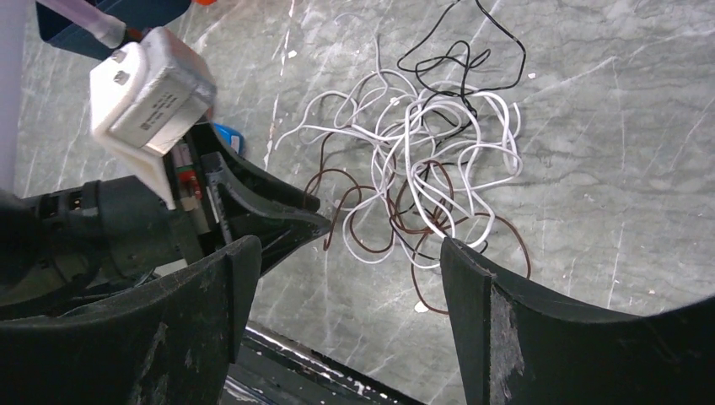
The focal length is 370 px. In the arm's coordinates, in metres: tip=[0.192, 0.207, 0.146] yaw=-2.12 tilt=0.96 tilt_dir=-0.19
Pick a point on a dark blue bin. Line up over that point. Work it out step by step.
Dark blue bin: pixel (75, 41)
Spot straight below the gripper: (441, 227)
Offset right in the picture ≈ -0.396 m
Offset up in the picture ≈ 0.200 m
Picture right, in the arm's axes = (cos(yaw), sin(yaw)) = (cos(-2.12), sin(-2.12)) = (-0.522, -0.853)
Picture up, in the arm's axes = (-sin(yaw), cos(yaw)) = (0.853, -0.522)
Move = offset right × picture right + offset up × picture up = -0.396 × (-0.522, -0.853) + 0.200 × (0.853, -0.522) = (0.377, 0.233) m
Goal = tip + move = (0.192, 0.207) + (0.377, 0.233) = (0.569, 0.440) m
Distance to move = √(0.377² + 0.233²) = 0.443 m
Already lined up (within 0.02 m)? 0.443 ≥ 0.02, so no
